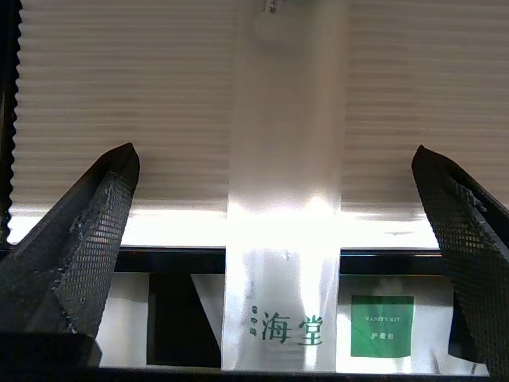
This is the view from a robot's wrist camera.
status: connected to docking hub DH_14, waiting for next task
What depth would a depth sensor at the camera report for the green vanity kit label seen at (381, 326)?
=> 17.2 cm
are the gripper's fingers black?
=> yes, both fingers are black.
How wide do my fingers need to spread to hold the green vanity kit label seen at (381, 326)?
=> 2.8 cm
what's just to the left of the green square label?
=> the long slim packet
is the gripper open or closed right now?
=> the gripper is open, with its fingers spread apart.
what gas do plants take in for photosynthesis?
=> carbon dioxide
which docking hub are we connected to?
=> we're connected to docking hub DH_14.
